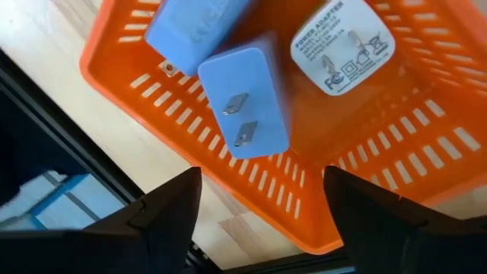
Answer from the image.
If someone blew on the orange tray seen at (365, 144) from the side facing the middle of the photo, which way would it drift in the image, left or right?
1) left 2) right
2

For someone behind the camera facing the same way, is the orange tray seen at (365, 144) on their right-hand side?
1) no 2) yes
2

